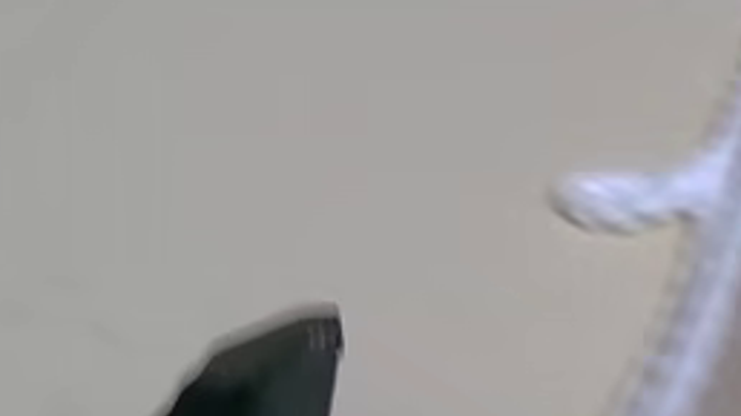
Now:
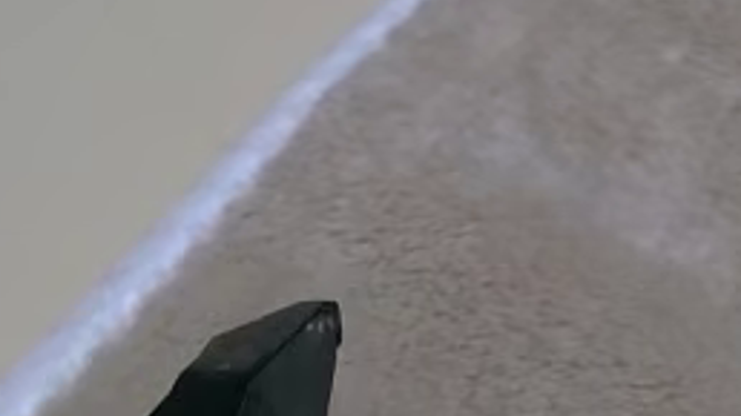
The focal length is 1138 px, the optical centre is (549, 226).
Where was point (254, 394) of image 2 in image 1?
on the gripper
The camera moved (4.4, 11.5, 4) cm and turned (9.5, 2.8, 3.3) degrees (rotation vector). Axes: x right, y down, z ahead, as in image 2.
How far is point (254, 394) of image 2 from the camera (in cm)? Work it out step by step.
Same point in image 1: it moves with the camera, so can't triangulate
Depth by eye ~ 9.6 cm
